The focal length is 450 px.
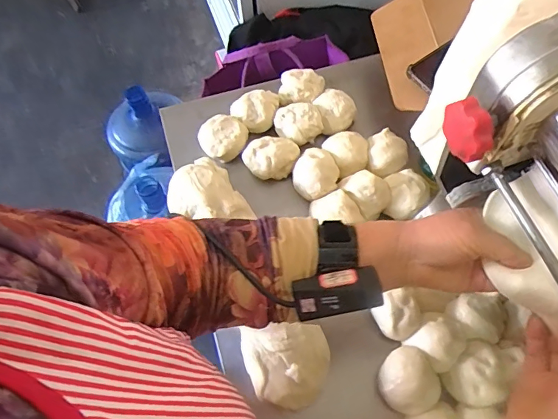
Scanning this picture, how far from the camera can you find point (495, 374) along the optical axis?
1.613ft

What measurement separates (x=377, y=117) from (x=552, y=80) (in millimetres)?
440

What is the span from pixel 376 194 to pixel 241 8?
102.0 cm

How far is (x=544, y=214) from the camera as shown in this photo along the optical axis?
364 mm

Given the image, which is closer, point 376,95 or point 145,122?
point 376,95

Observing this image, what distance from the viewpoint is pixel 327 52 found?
0.99m

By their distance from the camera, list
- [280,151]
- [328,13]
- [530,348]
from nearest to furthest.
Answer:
[530,348], [280,151], [328,13]

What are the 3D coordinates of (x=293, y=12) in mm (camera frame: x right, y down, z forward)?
(39, -518, 1187)

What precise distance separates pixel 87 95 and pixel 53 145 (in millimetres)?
228

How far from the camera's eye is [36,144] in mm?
1698

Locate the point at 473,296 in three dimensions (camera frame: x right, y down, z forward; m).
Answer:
(0.233, 0.105, 0.530)

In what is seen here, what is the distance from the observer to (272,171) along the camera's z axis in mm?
644

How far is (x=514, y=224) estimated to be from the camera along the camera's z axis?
37.2 centimetres

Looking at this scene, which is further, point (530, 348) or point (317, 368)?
point (317, 368)

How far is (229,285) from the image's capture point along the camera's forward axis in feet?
1.24

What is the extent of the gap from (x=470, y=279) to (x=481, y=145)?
0.13 meters

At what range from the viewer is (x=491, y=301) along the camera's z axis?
52.7 centimetres

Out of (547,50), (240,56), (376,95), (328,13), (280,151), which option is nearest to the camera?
(547,50)

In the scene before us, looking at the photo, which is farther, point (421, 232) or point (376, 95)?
point (376, 95)

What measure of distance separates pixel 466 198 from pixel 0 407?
402 millimetres

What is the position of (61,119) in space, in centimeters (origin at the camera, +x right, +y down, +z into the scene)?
(-77.9, -32.5, 166.0)

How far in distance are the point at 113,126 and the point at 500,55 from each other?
3.675 ft

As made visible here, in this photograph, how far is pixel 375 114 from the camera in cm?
71.8
